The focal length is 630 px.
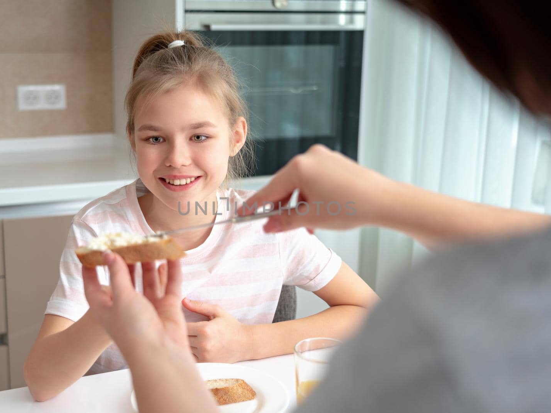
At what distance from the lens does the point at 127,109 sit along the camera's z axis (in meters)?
1.52

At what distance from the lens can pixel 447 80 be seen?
1991mm

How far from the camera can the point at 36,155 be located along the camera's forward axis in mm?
2380

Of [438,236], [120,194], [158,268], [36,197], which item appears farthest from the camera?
[36,197]

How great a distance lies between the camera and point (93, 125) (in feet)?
8.48

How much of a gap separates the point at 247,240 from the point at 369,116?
1132mm

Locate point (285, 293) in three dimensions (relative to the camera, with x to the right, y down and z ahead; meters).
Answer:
(0.02, 0.20, 1.42)

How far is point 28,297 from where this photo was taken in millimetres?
1953

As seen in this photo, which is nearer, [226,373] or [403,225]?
[403,225]

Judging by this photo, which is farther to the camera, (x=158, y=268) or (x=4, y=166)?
(x=4, y=166)

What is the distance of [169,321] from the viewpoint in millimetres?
685

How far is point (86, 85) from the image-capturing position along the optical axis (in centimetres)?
255

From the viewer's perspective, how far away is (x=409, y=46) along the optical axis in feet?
6.99

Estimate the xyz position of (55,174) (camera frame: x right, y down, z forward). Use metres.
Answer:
(-0.73, -0.11, 2.09)

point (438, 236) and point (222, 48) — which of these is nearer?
point (438, 236)

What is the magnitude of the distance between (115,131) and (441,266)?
2.42 meters

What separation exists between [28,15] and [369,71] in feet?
4.34

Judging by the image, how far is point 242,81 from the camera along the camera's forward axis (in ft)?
6.90

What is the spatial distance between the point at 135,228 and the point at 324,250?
1.36ft

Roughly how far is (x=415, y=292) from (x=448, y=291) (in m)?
0.02

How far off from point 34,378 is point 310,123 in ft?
5.19

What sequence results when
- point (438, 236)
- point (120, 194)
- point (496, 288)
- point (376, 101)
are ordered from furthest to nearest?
point (376, 101) → point (120, 194) → point (438, 236) → point (496, 288)

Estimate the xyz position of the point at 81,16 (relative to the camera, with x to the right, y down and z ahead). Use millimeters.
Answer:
(-770, -758, 2492)
